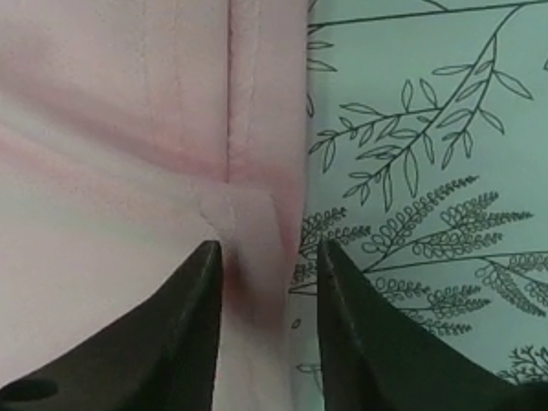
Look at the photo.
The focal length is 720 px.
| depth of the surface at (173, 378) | 8.5 cm |
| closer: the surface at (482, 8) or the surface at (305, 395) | The surface at (482, 8) |
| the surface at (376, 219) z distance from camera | 15.7 cm |
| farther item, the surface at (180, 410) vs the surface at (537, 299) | The surface at (537, 299) |
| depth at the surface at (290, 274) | 16.5 cm |
